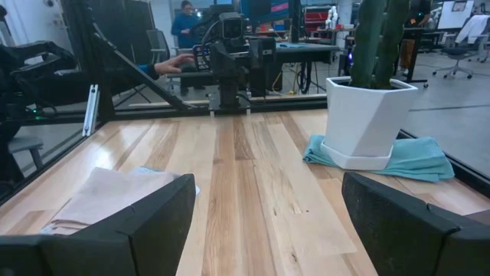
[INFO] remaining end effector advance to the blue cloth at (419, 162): 27.0 centimeters
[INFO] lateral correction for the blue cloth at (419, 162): right
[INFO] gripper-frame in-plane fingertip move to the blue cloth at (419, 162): right 27.2 centimeters; down 12.0 centimeters
